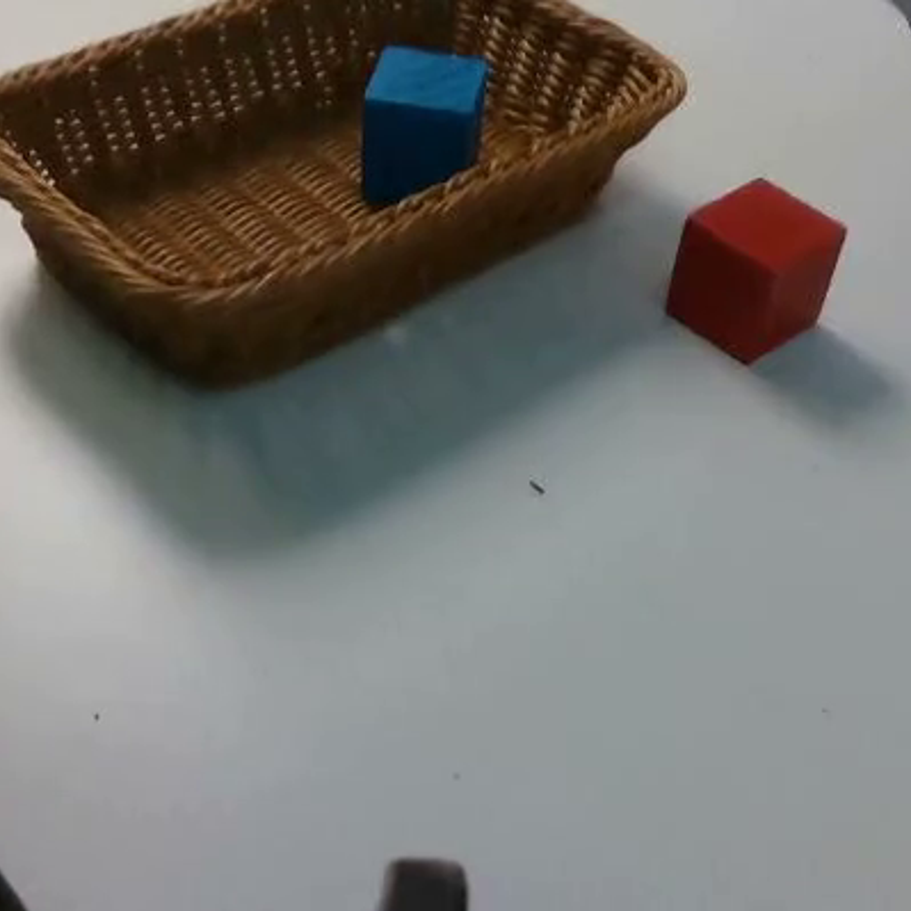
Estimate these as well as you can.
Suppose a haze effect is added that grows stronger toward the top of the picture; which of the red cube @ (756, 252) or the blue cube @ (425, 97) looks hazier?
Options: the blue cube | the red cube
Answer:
the blue cube
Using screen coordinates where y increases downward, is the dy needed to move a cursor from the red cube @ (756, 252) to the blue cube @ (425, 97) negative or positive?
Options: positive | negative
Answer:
negative
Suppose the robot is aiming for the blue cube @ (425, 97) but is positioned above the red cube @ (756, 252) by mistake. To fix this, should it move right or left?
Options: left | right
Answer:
left
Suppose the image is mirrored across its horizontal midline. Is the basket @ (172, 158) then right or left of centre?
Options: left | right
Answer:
left
